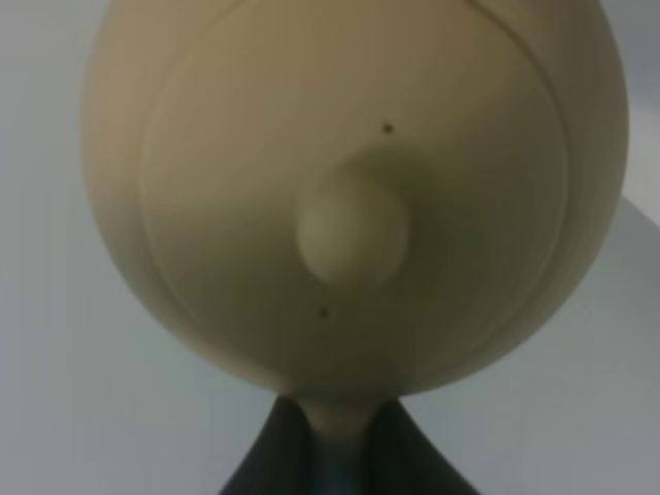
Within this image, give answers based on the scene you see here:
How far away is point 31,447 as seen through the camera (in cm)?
22.1

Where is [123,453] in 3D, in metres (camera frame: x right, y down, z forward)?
(-0.075, 0.071, 0.223)

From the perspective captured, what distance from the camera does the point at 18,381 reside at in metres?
0.217

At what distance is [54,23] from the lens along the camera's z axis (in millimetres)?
194

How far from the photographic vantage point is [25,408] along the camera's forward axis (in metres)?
0.219

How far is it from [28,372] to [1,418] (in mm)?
20

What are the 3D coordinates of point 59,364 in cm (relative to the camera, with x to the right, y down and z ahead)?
(-9.5, 3.9, 21.7)

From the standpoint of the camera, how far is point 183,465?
0.738ft

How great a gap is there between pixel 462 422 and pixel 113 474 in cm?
12.8

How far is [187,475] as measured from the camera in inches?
8.87

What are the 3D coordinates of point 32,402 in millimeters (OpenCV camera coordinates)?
(-105, 52, 219)

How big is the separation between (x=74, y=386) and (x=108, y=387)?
0.45 inches

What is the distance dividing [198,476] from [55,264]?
0.295 ft

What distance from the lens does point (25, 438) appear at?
22.1 centimetres

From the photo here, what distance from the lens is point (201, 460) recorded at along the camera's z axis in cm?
22.6

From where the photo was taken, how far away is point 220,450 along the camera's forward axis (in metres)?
0.226
